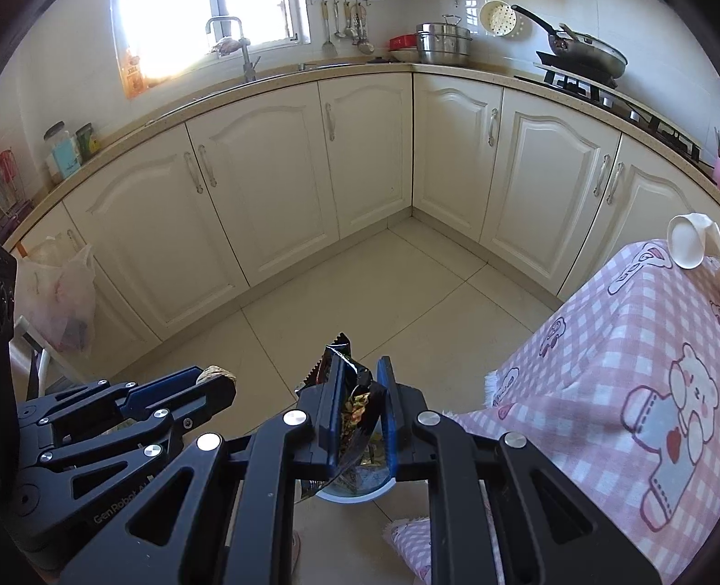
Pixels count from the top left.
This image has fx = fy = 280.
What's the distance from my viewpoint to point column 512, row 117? roughly 69.4 cm
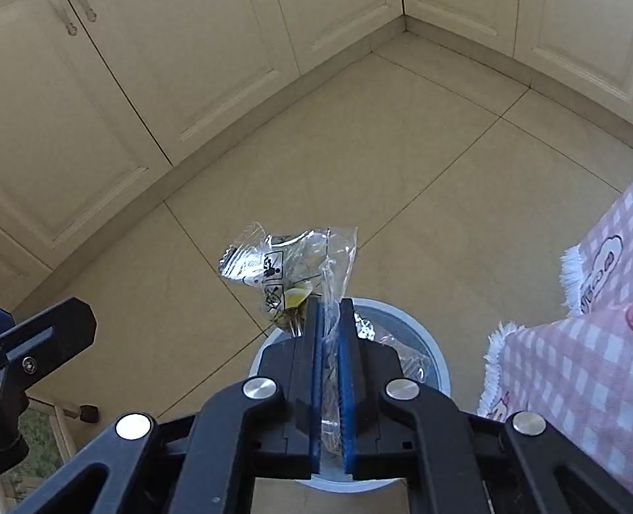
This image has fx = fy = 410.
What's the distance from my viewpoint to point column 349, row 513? roughly 61.7 cm
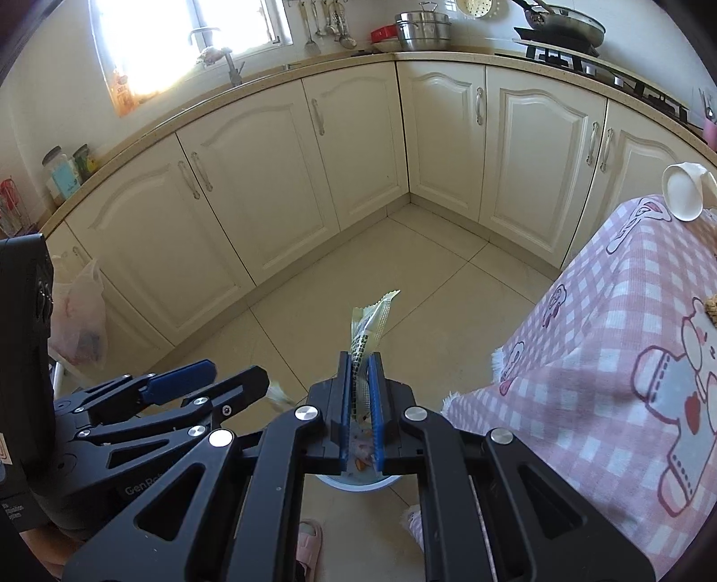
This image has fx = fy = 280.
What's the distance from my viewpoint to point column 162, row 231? roughly 69.9 cm
